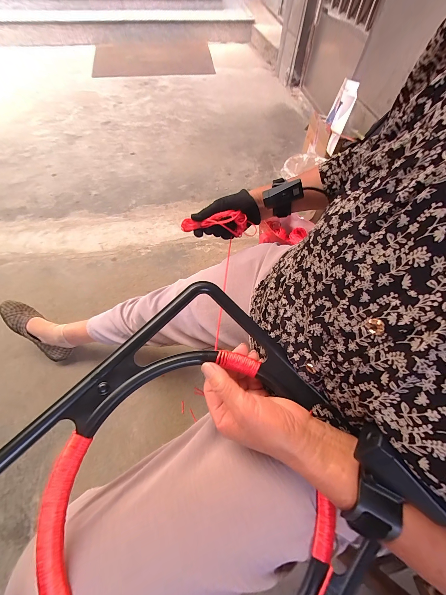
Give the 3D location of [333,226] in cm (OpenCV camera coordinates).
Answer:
(10.1, -6.5, 21.3)

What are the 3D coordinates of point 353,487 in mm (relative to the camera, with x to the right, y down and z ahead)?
(111, 162, 198)

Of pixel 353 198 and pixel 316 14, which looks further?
pixel 316 14

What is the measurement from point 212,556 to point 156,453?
121 mm

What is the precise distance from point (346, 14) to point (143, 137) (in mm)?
1300

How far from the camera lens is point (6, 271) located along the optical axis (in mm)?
1020

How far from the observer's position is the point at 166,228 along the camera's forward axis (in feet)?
3.807

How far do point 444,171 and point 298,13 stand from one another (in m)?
2.094

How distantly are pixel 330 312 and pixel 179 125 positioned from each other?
1.800m

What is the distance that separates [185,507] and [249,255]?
37.4 centimetres

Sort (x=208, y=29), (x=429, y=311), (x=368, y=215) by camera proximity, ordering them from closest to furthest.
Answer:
1. (x=429, y=311)
2. (x=368, y=215)
3. (x=208, y=29)

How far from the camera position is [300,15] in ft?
4.603

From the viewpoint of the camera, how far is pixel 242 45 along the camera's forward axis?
1.678m

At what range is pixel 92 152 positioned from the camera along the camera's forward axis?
1.534m

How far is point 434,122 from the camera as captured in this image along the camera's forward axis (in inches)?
6.42

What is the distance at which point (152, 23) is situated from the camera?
180.2 centimetres

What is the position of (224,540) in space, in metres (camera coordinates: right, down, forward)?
(0.002, 0.217, 0.207)

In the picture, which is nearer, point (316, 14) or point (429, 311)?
point (429, 311)

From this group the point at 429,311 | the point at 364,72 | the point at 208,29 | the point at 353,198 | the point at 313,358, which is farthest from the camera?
the point at 208,29

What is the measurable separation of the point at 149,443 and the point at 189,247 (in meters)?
0.774

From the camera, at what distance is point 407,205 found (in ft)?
0.537

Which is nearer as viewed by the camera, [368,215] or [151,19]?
[368,215]

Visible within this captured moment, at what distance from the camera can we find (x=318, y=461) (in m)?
0.206
